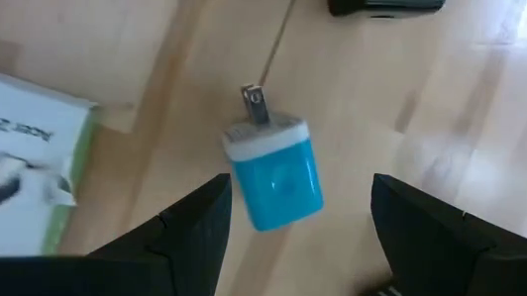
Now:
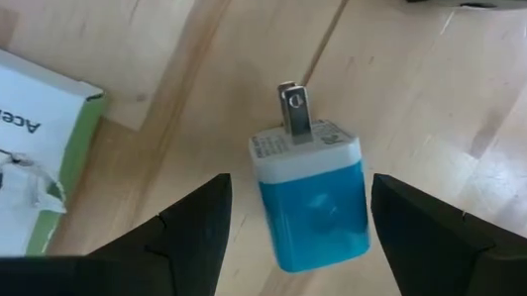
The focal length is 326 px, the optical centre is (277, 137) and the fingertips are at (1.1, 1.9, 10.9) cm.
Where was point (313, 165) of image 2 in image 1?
[273, 145]
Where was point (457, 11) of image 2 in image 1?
[370, 21]
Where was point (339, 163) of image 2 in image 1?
[292, 141]
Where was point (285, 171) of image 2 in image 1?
[251, 151]
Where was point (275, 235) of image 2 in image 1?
[248, 202]
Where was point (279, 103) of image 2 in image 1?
[243, 101]
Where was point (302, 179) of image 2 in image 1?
[265, 156]
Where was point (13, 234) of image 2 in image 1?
[33, 225]
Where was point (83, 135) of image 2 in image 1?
[86, 140]
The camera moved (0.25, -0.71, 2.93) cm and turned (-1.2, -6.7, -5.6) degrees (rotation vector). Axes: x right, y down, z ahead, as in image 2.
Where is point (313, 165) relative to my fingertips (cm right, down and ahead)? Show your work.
Same point in image 1: (273, 145)
Lens distortion: small
Corrected for the turn = (273, 145) rotated by (1.2, 6.7, 5.6) degrees = (311, 140)
Parallax in y = 140 - 165 = -25 px
Pixels from centre = 140 - 137 = 3 px
Depth = (focal length * move down - pixels from centre * move ahead) / parallax = (326 * (-0.71) - 3 * 2.93) / (-25) = (-231.46 - 8.79) / (-25) = -240.25 / (-25) = 9.6 cm
Right of the camera = (x - centre x) * depth / focal length = (313 - 277) * 9.6 / 326 = 1.1 cm
Down from the camera = (y - centre y) * depth / focal length = (165 - 137) * 9.6 / 326 = 0.8 cm
From the fingertips = (right, down, depth) - fingertips = (1.1, 0.8, 9.6) - (1.1, 1.9, 10.9) = (0.0, -1.1, -1.3) cm
Between the fingers? maybe
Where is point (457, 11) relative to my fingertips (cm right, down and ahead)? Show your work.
Same point in image 1: (370, 21)
Lens distortion: small
Corrected for the turn = (370, 21) rotated by (1.2, 6.7, 5.6) degrees = (426, 20)
Parallax in x = 426 - 457 = -31 px
Pixels from centre = 426 - 277 = 149 px
Depth = (focal length * move right - pixels from centre * move ahead) / parallax = (326 * 0.25 - 149 * 2.93) / (-31) = (81.5 - 436.57) / (-31) = -355.07 / (-31) = 11.5 cm
Right of the camera = (x - centre x) * depth / focal length = (457 - 277) * 11.5 / 326 = 6.3 cm
Down from the camera = (y - centre y) * depth / focal length = (11 - 137) * 11.5 / 326 = -4.4 cm
From the fingertips = (right, down, depth) - fingertips = (6.3, -4.4, 11.5) - (1.1, 1.9, 10.9) = (5.2, -6.3, 0.6) cm
Between the fingers? no
